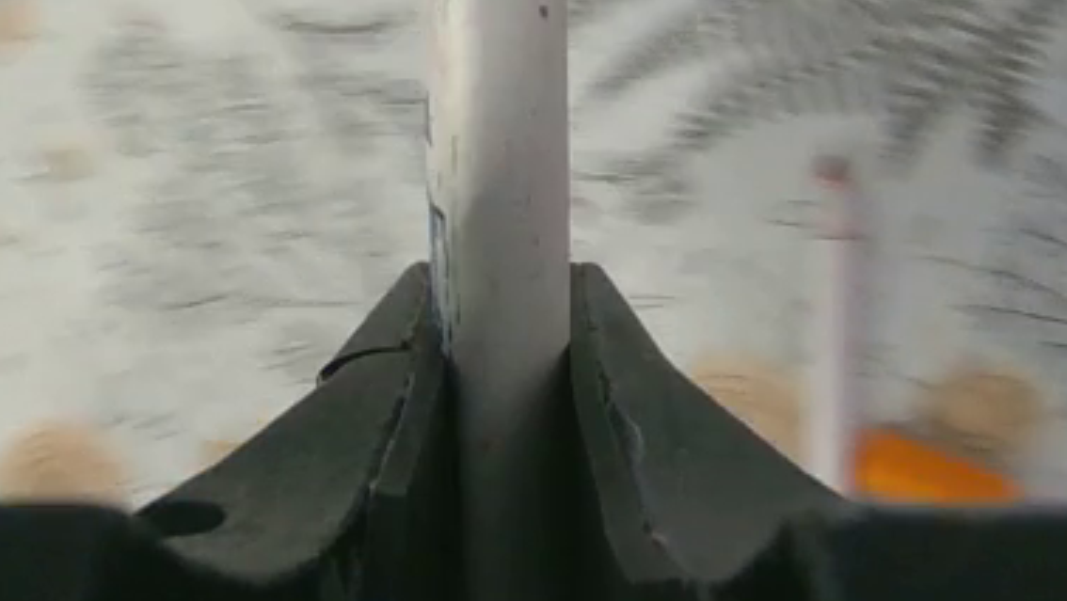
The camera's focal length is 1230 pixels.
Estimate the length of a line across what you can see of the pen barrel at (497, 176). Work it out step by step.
Real span ≈ 1.2 cm
Opposite edges: (427, 178), (568, 176)
Span in pixels = √((568 - 427)² + (178 - 176)²) = 141 px
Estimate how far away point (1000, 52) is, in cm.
25.3
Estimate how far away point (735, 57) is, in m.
0.268
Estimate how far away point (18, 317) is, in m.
0.319
